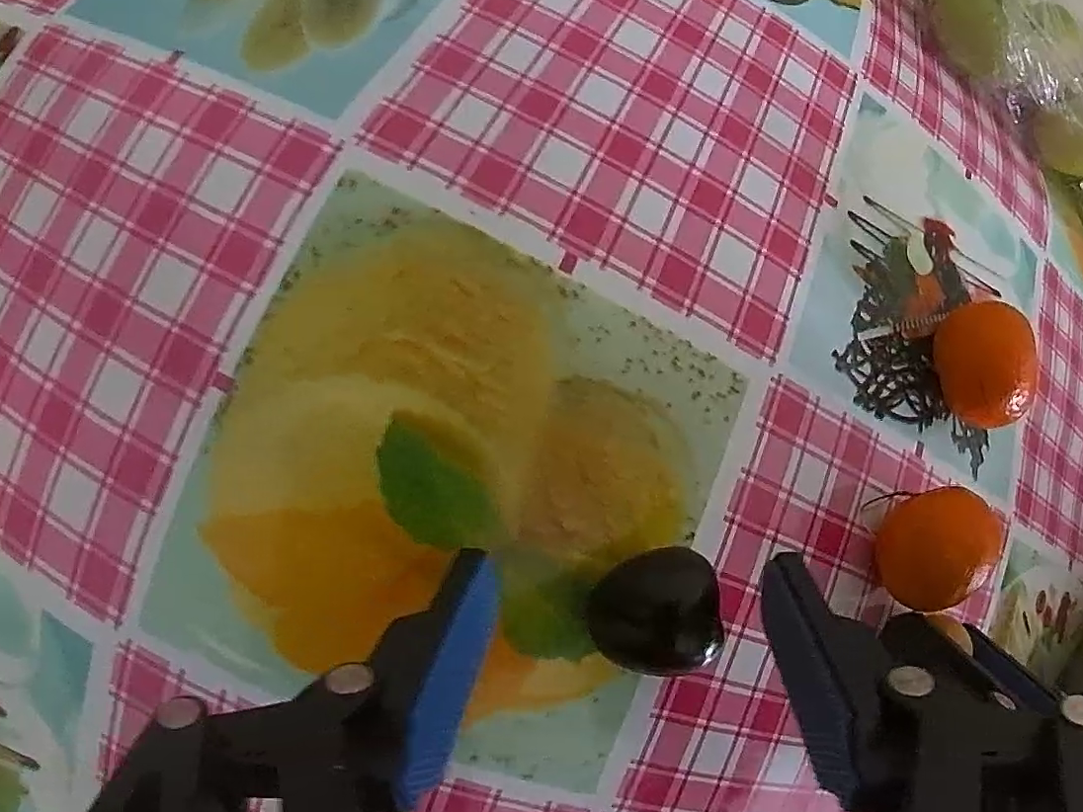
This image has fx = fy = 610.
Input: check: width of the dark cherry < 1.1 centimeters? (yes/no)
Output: no
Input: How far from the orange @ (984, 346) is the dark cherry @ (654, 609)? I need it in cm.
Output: roughly 12.2 centimeters
